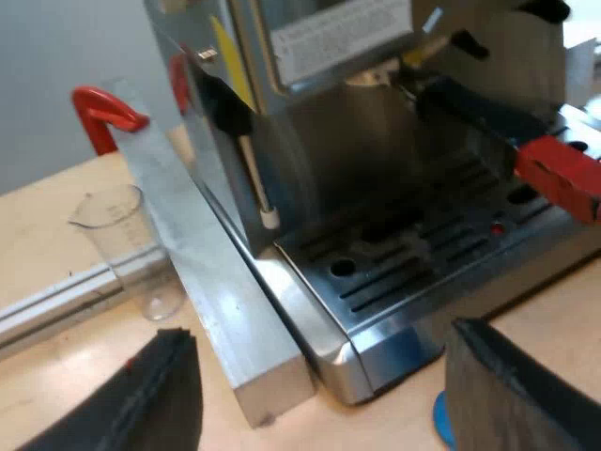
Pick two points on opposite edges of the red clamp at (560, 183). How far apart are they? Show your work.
Physical size ≈ 2.4 cm
Edge pixels: (550, 201), (580, 152)
Size in the image = √((580 − 550)² + (201 − 152)²) = 57 px
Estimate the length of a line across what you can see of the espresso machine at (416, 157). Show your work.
Physical size ≈ 33.5 cm
Edge pixels: (214, 211), (582, 113)
Size in the image = √((582 − 214)² + (211 − 113)²) = 381 px
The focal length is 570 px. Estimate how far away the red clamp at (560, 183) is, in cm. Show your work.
Depth = focal length × physical size ÷ size in the image = 570 × 2.4 ÷ 57 = 24.0 cm
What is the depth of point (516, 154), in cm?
25.9
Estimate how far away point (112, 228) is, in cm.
41.9
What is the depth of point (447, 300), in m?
0.382
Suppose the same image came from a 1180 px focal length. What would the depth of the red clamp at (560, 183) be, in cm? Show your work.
Depth = focal length × physical size ÷ size in the image = 1180 × 2.4 ÷ 57 = 49.7 cm
